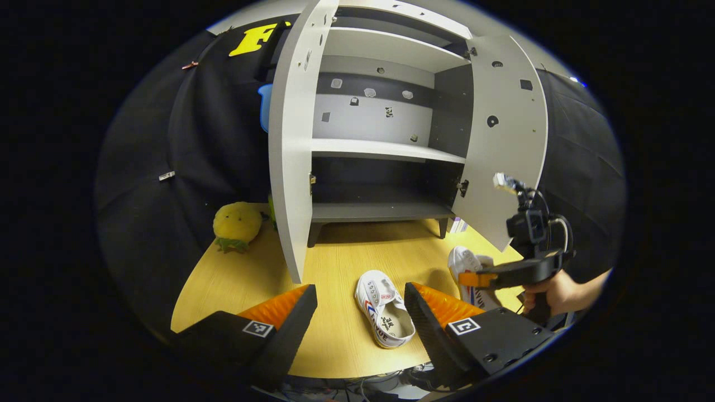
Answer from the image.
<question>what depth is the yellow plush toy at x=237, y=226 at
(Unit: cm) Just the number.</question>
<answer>42.9</answer>
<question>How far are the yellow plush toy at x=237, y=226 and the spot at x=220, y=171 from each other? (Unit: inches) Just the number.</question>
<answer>16.7</answer>
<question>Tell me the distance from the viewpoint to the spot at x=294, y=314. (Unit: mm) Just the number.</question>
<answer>92</answer>
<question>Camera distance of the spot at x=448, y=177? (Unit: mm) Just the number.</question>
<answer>546</answer>
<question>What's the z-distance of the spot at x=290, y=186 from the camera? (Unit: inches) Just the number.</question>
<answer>7.9</answer>
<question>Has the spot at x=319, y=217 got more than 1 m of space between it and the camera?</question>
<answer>no</answer>
